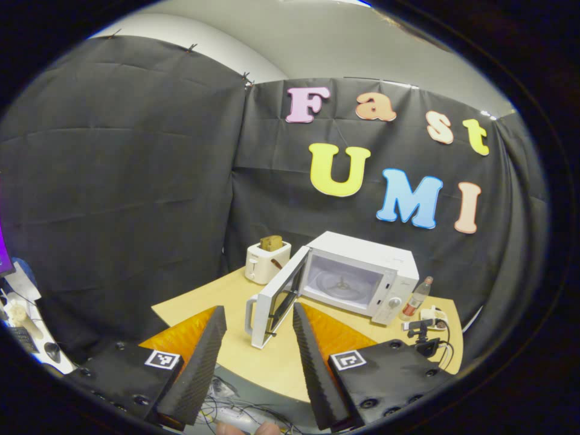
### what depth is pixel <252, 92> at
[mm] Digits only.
1219

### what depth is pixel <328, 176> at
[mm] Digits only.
1099

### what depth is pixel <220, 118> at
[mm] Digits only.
1041

